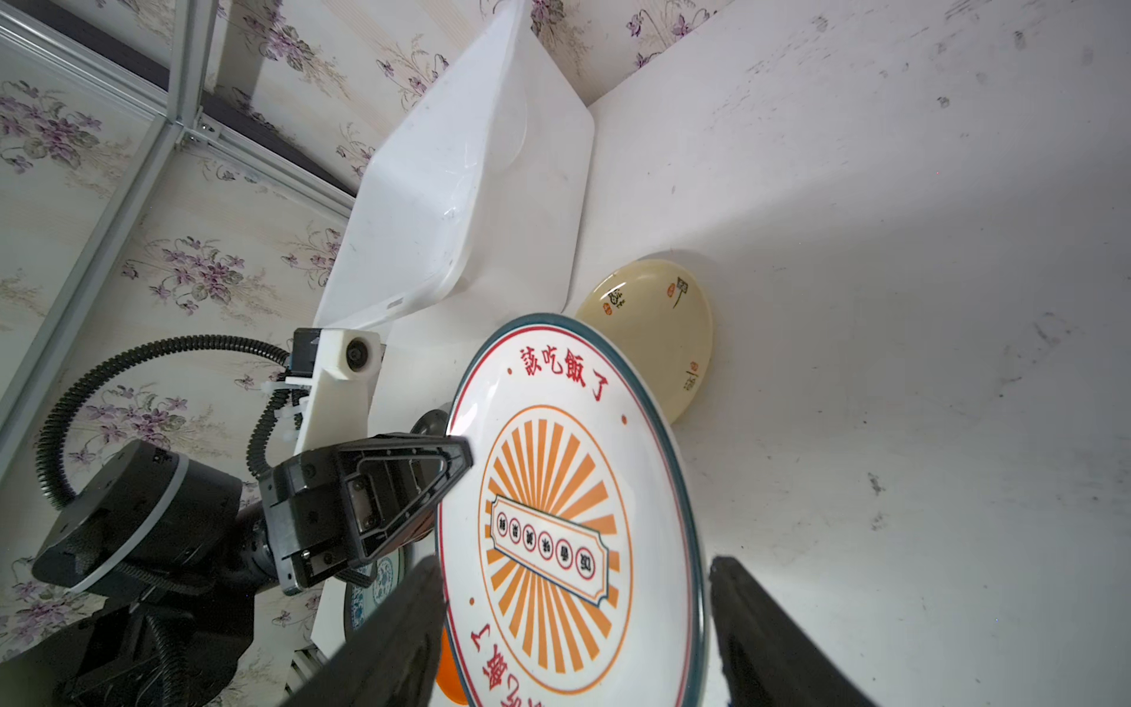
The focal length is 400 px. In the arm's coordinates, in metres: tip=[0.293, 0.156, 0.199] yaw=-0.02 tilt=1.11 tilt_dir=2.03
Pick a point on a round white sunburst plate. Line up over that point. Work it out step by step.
Round white sunburst plate: pixel (567, 543)
Spot straight below the gripper: (660, 570)
Error right in the picture: about -0.049 m
Error up in the picture: about 0.008 m
Picture right, in the arm's axes = (cos(yaw), sin(yaw)) = (cos(-0.02), sin(-0.02)) = (1.000, -0.020)
Picture up, in the arm's axes = (-sin(yaw), cos(yaw)) = (0.020, 1.000)
Move = error right * picture right + error up * picture up = -0.049 * (1.000, -0.020) + 0.008 * (0.020, 1.000) = (-0.049, 0.009) m
Target = tip + move = (0.293, 0.156) + (-0.049, 0.009) = (0.244, 0.165) m
Length of the move = sqrt((-0.049)^2 + 0.009^2) = 0.050 m
Lined up before the move (within 0.02 m)? 0.050 >= 0.02, so no
